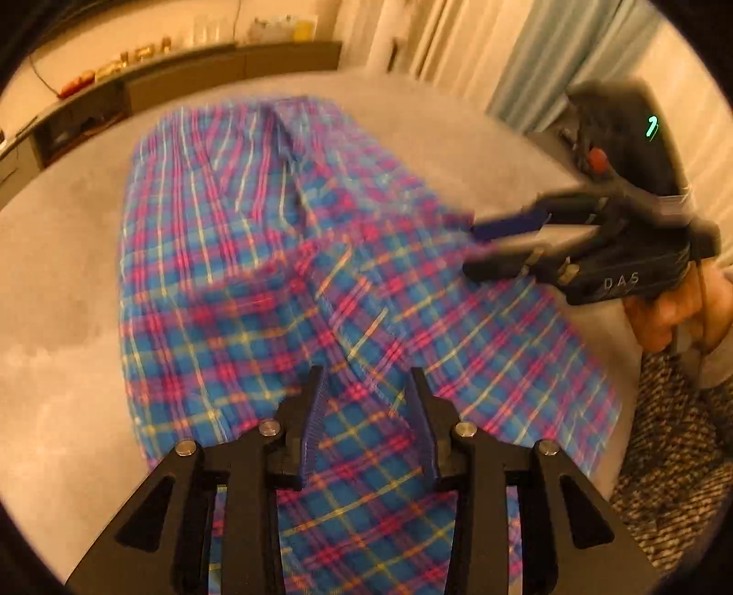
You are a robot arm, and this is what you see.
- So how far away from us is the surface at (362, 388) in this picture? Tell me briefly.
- It's 14.5 cm away.
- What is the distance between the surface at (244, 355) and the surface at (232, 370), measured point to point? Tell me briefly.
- Estimated: 1.0 cm.
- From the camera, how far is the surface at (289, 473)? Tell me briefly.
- Depth: 7.0 cm.
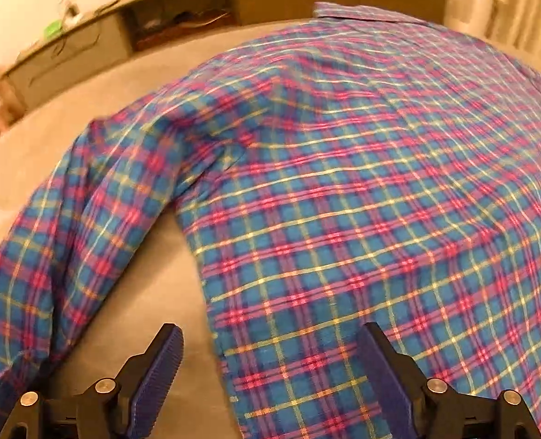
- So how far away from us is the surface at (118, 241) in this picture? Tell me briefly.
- It's 13.7 cm away.
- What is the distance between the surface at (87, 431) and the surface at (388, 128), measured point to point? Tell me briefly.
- Estimated: 22.3 cm.
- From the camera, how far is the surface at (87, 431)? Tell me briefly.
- Depth: 4.5 cm.
